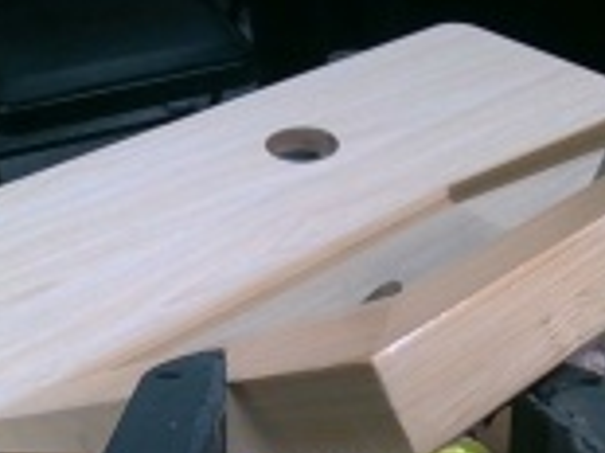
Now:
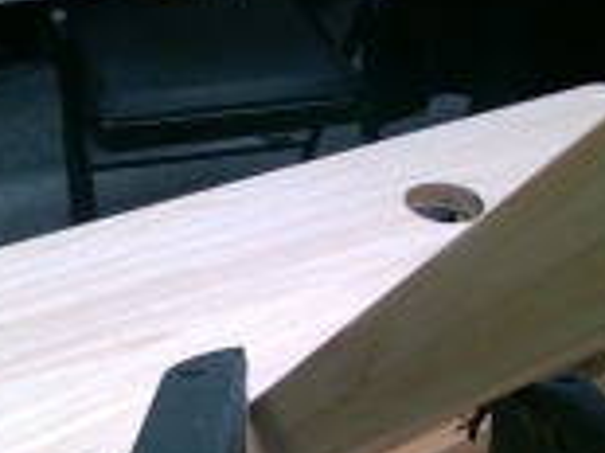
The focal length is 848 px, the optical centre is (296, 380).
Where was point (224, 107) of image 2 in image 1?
[116, 81]
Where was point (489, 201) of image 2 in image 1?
[345, 140]
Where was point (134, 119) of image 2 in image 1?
[29, 101]
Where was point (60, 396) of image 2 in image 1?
out of view
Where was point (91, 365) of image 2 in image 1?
out of view
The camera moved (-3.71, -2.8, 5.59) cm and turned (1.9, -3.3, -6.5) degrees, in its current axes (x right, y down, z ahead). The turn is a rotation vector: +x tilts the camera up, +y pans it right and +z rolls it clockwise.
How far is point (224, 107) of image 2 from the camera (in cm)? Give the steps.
In image 1: (116, 81)
Lens distortion: small
Corrected for the turn = (116, 81) rotated by (-1.9, 3.3, 6.5) degrees = (201, 100)
Shift in x = 201 - 224 = -23 px
Pixels from centre = 201 - 296 = -95 px
Depth = (focal length × move right - pixels from centre × move ahead) / shift = (848 × (-3.71) - (-95) × 5.59) / (-23) = (-3146.08 - (-531.05)) / (-23) = -2615.03 / (-23) = 113.7 cm
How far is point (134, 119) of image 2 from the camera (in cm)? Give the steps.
In image 1: (29, 101)
Lens distortion: small
Corrected for the turn = (29, 101) rotated by (-1.9, 3.3, 6.5) degrees = (115, 111)
Shift in x = 115 - 134 = -19 px
Pixels from centre = 115 - 296 = -181 px
Depth = (focal length × move right - pixels from centre × move ahead) / shift = (848 × (-3.71) - (-181) × 5.59) / (-19) = (-3146.08 - (-1011.79)) / (-19) = -2134.29 / (-19) = 112.3 cm
